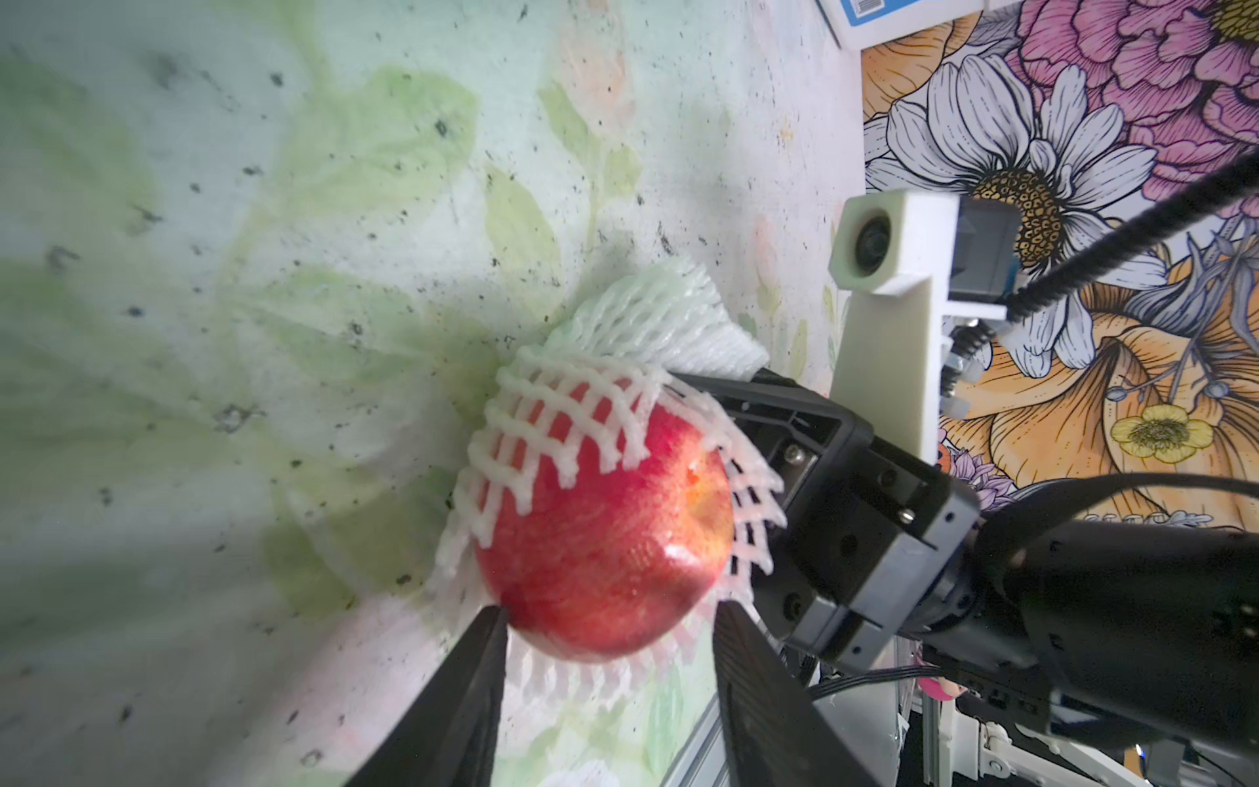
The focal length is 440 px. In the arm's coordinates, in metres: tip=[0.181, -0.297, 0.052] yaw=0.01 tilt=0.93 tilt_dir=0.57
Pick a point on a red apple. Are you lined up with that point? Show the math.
Red apple: pixel (599, 532)
Going straight down, the gripper lands at: (616, 630)
Error right in the picture: about -0.004 m
Error up in the picture: about 0.021 m
Picture right, in the arm's axes = (cos(yaw), sin(yaw)) = (cos(0.01), sin(0.01)) = (1.000, 0.010)
Picture up, in the arm's axes = (-sin(yaw), cos(yaw)) = (-0.010, 1.000)
Move = error right * picture right + error up * picture up = -0.004 * (1.000, 0.010) + 0.021 * (-0.010, 1.000) = (-0.004, 0.021) m
New position = tip + move = (0.181, -0.297) + (-0.004, 0.021) = (0.177, -0.276) m
Distance to move = sqrt((-0.004)^2 + 0.021^2) = 0.021 m
Lined up (within 0.02 m)? 0.021 >= 0.02, so no
